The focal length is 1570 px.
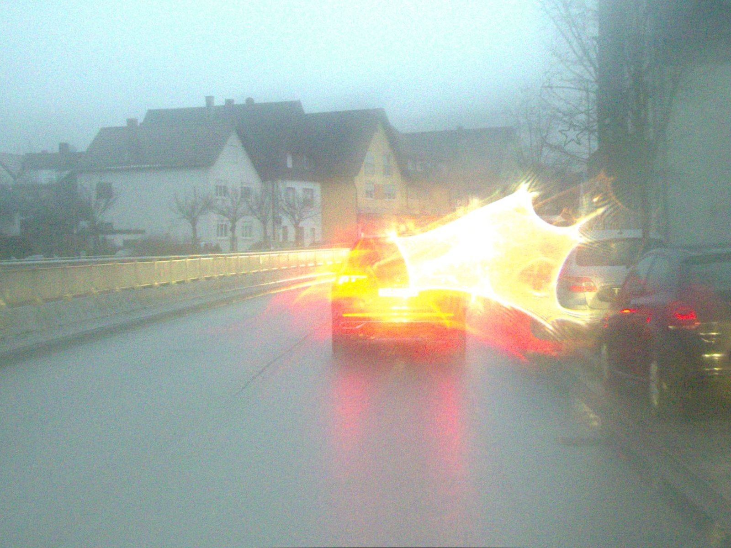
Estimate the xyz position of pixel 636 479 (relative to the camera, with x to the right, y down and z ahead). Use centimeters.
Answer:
(177, 133, 1018)

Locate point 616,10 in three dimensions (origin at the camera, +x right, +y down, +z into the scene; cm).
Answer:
(299, -312, 1862)

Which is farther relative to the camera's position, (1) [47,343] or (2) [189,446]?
(1) [47,343]

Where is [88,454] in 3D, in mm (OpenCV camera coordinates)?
(-1940, 1259, 11003)

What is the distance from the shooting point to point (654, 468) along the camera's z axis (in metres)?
10.8

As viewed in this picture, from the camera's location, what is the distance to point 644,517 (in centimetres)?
894

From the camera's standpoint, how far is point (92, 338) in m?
23.1

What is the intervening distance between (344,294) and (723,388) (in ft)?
26.8

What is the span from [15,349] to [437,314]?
541cm

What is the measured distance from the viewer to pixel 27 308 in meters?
23.5

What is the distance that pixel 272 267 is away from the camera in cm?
5002

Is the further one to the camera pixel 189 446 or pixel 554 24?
pixel 554 24

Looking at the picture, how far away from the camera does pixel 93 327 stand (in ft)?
82.1

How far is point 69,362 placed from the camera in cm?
1952

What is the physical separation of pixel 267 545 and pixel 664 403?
5.70m

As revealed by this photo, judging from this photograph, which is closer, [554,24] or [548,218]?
[554,24]

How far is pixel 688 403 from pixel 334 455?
317 centimetres

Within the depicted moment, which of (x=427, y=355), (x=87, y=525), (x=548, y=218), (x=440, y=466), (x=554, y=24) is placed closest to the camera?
(x=87, y=525)

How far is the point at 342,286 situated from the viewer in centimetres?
2005

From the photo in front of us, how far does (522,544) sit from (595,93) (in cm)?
1126

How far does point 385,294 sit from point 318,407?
6.07 m

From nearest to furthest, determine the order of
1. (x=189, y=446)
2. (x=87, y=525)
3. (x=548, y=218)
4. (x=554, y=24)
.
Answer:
1. (x=87, y=525)
2. (x=189, y=446)
3. (x=554, y=24)
4. (x=548, y=218)

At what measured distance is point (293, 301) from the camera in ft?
66.3
